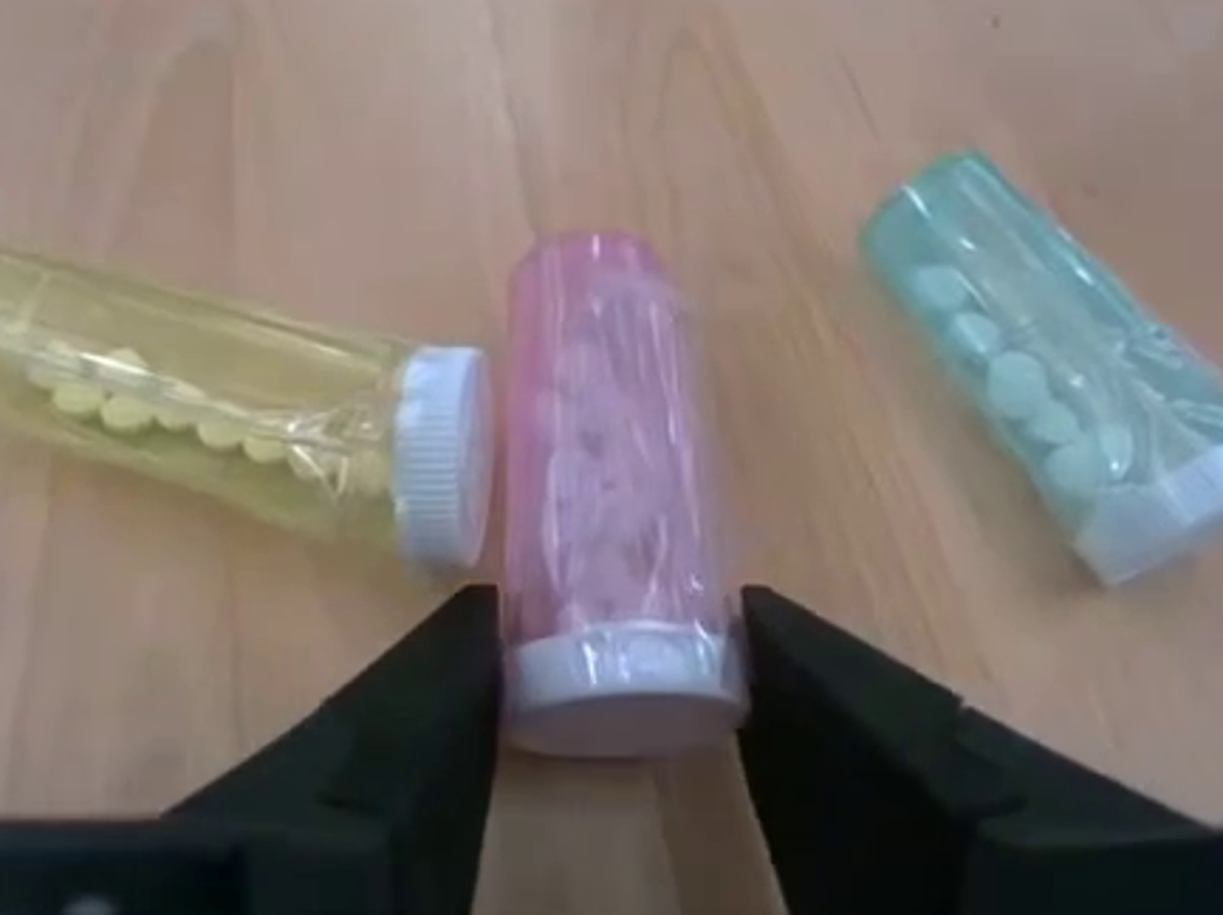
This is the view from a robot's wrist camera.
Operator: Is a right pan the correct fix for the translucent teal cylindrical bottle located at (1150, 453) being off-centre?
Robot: Yes
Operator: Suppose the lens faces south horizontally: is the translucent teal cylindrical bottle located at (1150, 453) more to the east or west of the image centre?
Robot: West
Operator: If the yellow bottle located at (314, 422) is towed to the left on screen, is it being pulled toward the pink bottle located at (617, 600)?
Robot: No
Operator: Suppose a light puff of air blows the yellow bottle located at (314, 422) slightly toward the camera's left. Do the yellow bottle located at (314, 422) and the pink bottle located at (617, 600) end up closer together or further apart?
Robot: Further apart
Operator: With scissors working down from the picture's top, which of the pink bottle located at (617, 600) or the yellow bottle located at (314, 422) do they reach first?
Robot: The yellow bottle
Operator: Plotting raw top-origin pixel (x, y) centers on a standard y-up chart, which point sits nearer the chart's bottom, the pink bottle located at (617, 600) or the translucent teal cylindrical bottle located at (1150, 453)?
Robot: The translucent teal cylindrical bottle
